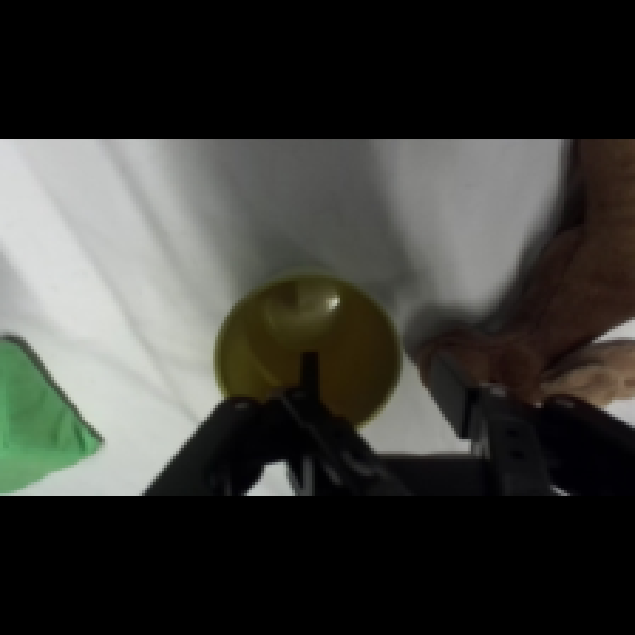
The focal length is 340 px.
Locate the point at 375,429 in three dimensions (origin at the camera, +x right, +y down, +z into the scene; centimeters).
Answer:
(4.2, 7.9, 25.1)

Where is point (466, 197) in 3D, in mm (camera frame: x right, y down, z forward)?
(86, -73, 199)

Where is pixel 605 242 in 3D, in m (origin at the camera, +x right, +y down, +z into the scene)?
(0.140, -0.039, 0.167)

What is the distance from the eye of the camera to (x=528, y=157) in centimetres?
19.3

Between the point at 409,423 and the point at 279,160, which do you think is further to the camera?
the point at 409,423

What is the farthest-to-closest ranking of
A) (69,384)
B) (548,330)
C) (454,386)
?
1. (69,384)
2. (548,330)
3. (454,386)

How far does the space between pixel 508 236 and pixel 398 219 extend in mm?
68

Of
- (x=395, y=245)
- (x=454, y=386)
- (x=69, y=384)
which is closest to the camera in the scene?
(x=454, y=386)

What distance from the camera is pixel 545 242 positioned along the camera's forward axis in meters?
0.208

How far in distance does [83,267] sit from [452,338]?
225mm

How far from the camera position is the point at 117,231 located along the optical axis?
202 millimetres

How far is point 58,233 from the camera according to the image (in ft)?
0.662

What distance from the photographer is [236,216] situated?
20.1cm

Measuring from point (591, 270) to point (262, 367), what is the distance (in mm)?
175

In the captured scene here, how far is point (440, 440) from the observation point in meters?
0.255

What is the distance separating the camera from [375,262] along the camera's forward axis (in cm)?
21.1

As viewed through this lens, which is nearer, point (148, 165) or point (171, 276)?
point (148, 165)

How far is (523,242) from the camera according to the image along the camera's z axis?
0.208 metres

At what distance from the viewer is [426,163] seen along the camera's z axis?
0.193 meters

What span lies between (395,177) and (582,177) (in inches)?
4.11

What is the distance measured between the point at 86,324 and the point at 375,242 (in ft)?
0.624

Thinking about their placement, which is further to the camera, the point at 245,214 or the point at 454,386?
the point at 245,214

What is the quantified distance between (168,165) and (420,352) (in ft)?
0.600
